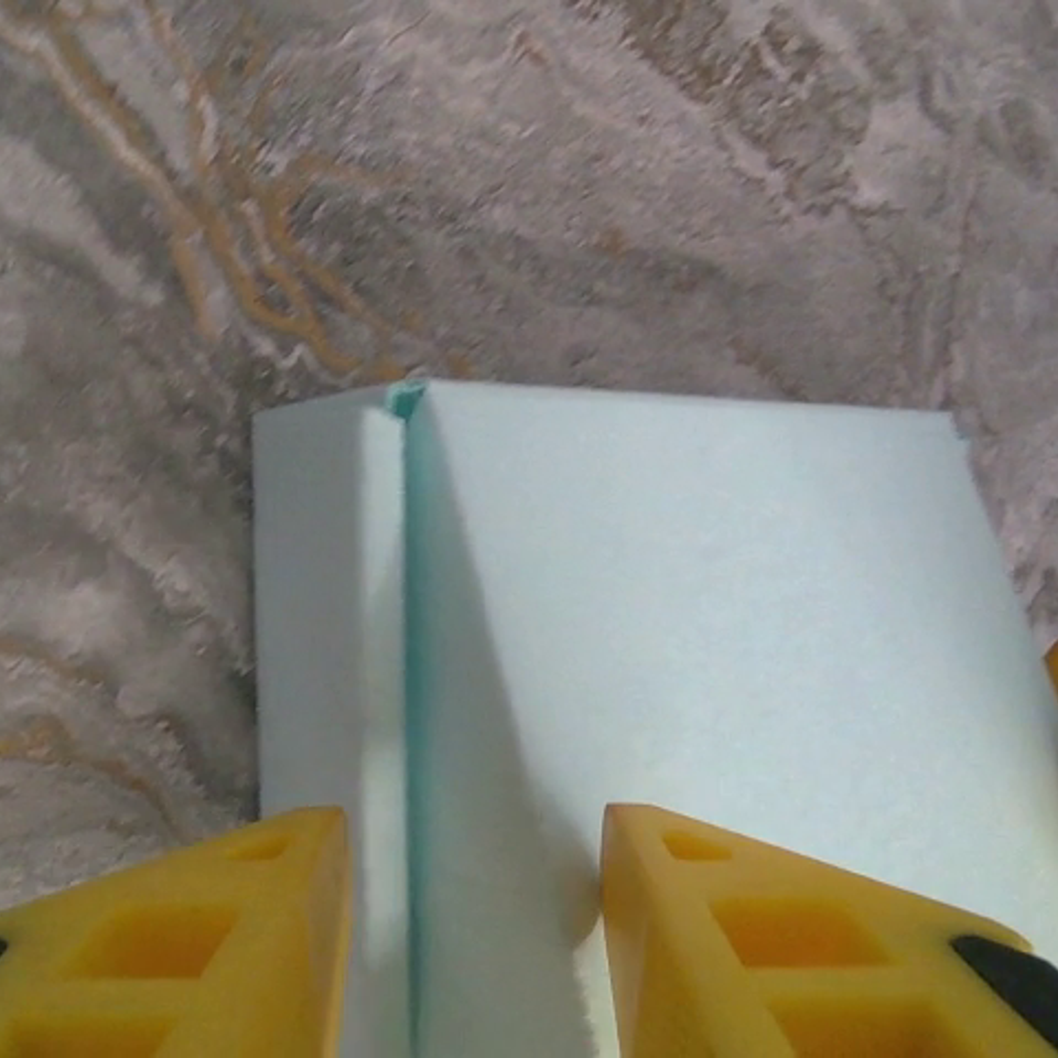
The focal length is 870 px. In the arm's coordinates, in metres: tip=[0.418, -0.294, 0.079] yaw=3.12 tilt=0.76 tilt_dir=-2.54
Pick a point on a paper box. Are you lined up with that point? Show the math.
Paper box: at (549, 605)
Going straight down, the gripper lands at: (422, 829)
Offset right in the picture ≈ 0.015 m
Offset up in the picture ≈ 0.025 m
Picture right, in the arm's axes = (cos(yaw), sin(yaw)) = (cos(3.12), sin(3.12)) = (-1.000, 0.022)
Picture up, in the arm's axes = (-sin(yaw), cos(yaw)) = (-0.022, -1.000)
Move = offset right × picture right + offset up × picture up = 0.015 × (-1.000, 0.022) + 0.025 × (-0.022, -1.000) = (-0.016, -0.025) m
New position = tip + move = (0.418, -0.294) + (-0.016, -0.025) = (0.402, -0.319) m
Distance to move = √((-0.016)² + (-0.025)²) = 0.030 m
Lined up (within 0.02 m)? 0.030 ≥ 0.02, so no
